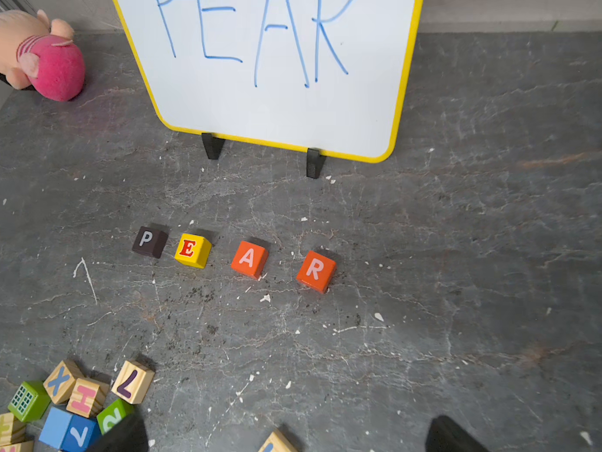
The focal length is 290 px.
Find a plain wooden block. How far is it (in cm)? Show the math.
Location: (134, 379)
Endpoints: (118, 376), (147, 389)
Span in the image = sqrt((147 - 118)**2 + (389 - 376)**2) = 32 px
Actual span ~ 3.3 cm
Depth = focal length * actual span / span in the image = 290 * 3.3 / 32 = 29.9 cm
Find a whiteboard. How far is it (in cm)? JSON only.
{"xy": [278, 73], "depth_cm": 27.9}
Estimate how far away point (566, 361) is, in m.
0.230
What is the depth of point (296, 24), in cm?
24.6
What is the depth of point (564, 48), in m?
0.313
